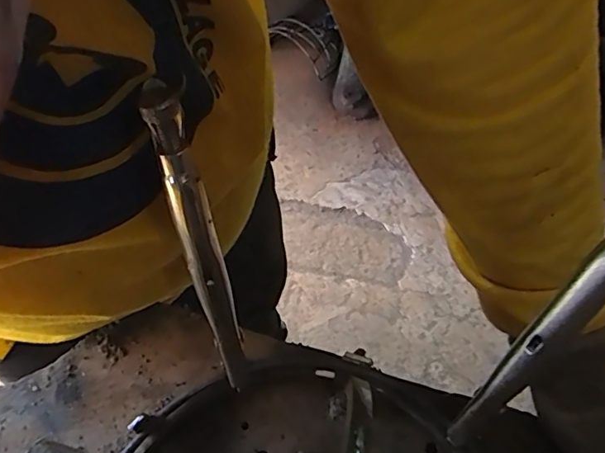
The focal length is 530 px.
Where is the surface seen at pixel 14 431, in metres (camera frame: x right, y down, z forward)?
(-0.167, 0.119, 0.294)

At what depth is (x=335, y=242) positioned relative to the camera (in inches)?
53.69

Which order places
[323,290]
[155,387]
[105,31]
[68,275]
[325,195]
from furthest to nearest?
1. [325,195]
2. [323,290]
3. [155,387]
4. [68,275]
5. [105,31]

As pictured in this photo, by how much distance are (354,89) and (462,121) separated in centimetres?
132.1

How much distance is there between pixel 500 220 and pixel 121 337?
0.755 ft

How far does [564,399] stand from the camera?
302mm

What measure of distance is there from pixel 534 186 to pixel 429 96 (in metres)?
0.07

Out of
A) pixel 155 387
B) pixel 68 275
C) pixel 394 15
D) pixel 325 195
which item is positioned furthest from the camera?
pixel 325 195

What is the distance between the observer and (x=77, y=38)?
186 millimetres

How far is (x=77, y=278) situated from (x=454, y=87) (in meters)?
0.20

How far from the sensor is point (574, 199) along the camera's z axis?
0.27 metres

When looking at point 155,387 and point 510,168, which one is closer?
point 510,168

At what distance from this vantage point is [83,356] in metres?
0.32

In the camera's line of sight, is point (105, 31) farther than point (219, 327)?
No

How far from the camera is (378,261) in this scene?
1340 mm

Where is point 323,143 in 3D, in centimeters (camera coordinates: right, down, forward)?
(5.8, -23.7, 153.8)

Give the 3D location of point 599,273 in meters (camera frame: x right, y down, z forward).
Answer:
(0.105, 0.017, 0.194)

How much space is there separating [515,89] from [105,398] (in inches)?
10.72

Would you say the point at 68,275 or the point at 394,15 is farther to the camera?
the point at 68,275

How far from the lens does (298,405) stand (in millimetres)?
314

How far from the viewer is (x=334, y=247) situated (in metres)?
1.36

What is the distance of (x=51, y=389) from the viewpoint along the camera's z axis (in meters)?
0.31

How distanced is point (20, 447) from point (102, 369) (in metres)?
0.06
